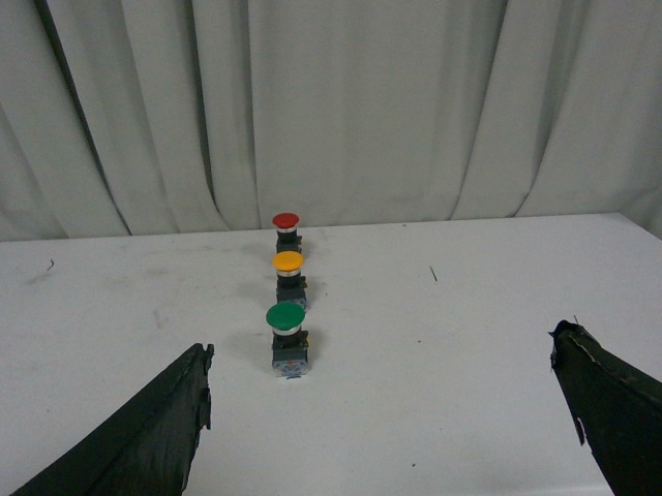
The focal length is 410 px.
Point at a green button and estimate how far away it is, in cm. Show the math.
Pixel: (286, 315)
Endpoints: (266, 316), (304, 316)
Span in pixels = 304 - 266 = 38 px
Actual span ≈ 3.8 cm
Depth = focal length · actual span / span in pixels = 410 · 3.8 / 38 = 41.0 cm
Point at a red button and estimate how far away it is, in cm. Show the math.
Pixel: (283, 221)
Endpoints: (272, 221), (298, 221)
Span in pixels = 298 - 272 = 26 px
Actual span ≈ 3.7 cm
Depth = focal length · actual span / span in pixels = 410 · 3.7 / 26 = 58.3 cm
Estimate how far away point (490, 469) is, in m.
0.346
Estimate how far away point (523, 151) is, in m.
0.648
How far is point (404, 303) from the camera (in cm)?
53.8
